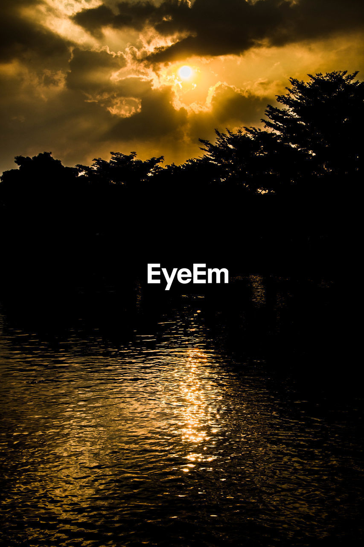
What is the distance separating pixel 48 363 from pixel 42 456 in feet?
14.3

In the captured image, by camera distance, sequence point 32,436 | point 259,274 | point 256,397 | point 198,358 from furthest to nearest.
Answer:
1. point 259,274
2. point 198,358
3. point 256,397
4. point 32,436

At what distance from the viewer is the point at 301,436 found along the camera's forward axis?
550cm

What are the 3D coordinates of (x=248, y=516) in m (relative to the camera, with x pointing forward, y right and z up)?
(3.80, 0.47, -1.72)

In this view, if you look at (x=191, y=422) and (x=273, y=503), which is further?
(x=191, y=422)

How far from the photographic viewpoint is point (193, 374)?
820cm

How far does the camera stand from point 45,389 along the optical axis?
7340mm

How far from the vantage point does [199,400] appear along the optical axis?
6785 millimetres

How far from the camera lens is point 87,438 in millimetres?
5375

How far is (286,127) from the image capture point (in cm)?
4403

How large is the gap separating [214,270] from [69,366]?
26.2m

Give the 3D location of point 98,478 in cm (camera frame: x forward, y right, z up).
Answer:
(445, -69, -170)

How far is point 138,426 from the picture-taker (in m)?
5.73

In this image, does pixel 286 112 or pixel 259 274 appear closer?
pixel 259 274

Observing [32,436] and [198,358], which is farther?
[198,358]

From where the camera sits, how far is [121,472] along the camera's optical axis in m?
4.58

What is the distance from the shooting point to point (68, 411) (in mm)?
6312

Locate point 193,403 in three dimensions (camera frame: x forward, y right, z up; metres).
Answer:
(6.64, 0.14, -1.61)

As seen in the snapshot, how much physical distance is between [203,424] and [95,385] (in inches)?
87.5

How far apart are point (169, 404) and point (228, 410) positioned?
2.44 feet

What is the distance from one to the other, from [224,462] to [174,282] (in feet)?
74.7

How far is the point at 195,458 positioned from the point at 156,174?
2208 inches

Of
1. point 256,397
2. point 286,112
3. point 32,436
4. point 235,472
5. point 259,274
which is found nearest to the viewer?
point 235,472
